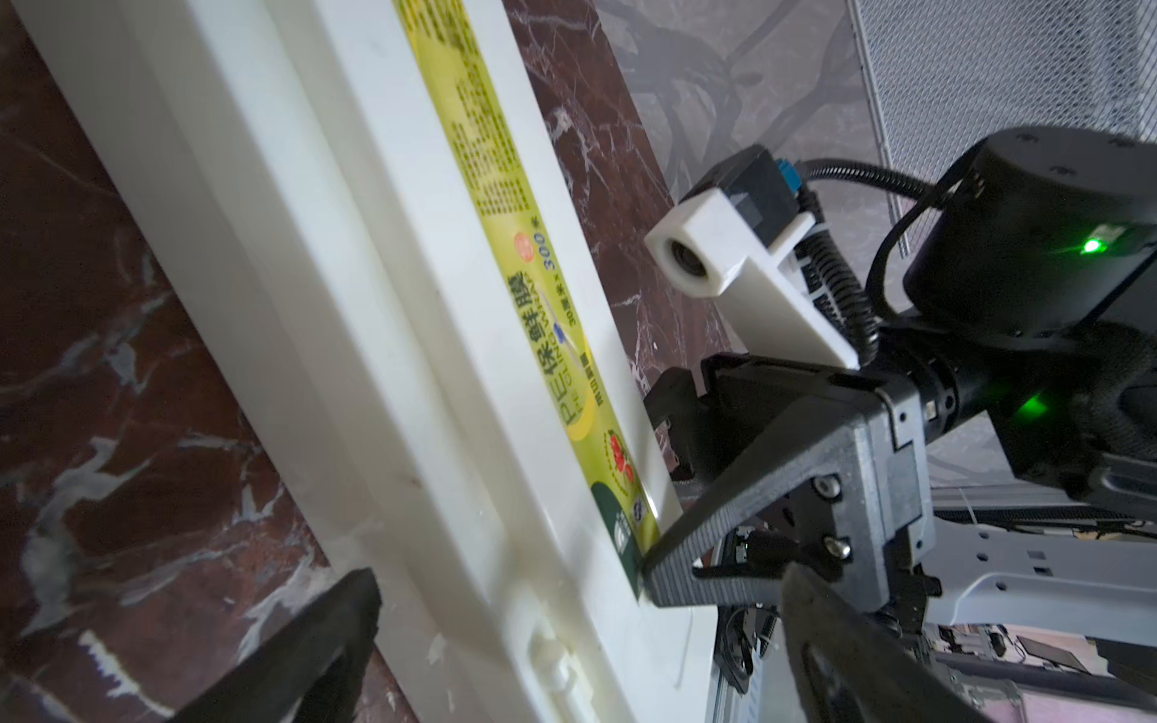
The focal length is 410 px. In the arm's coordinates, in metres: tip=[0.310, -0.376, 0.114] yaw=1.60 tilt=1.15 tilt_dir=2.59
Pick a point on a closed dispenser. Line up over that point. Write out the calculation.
Closed dispenser: at (301, 238)
Where the gripper would land: (548, 586)
Offset right in the image ≈ -0.067 m
Offset up in the image ≈ 0.061 m
Image right, in the arm's axes = (cos(yaw), sin(yaw)) = (cos(1.60), sin(1.60)) = (-0.029, 1.000)
Image up, in the arm's axes = (-sin(yaw), cos(yaw)) = (-1.000, -0.029)
Move = offset right * image right + offset up * image up = -0.067 * (-0.029, 1.000) + 0.061 * (-1.000, -0.029) = (-0.059, -0.069) m
Goal = tip + move = (0.310, -0.376) + (-0.059, -0.069) = (0.251, -0.445) m
Distance to move = sqrt((-0.059)^2 + (-0.069)^2) = 0.091 m
Lined up before the move (within 0.02 m)? 0.091 >= 0.02, so no
